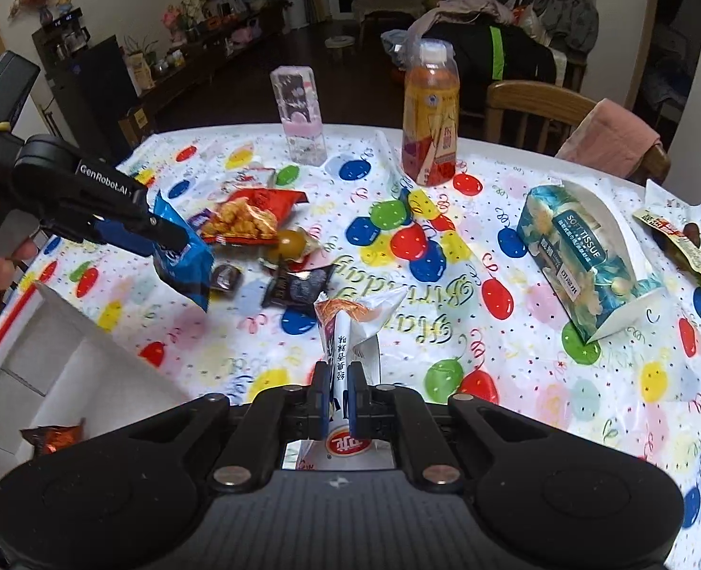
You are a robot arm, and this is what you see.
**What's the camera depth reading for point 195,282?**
The estimated depth of point 195,282 from the camera is 25.8 cm.

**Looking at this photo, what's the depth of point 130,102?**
Relative to the camera, point 130,102 sits at a depth of 186.3 cm.

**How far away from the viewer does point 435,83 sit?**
Point 435,83 sits 33.5 cm from the camera.

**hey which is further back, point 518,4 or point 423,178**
Of point 518,4 and point 423,178, the more distant from the viewpoint is point 518,4.

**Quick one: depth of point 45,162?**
The depth at point 45,162 is 12.1 cm.

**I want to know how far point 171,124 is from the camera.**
The distance between the lens and point 171,124 is 222.1 cm.

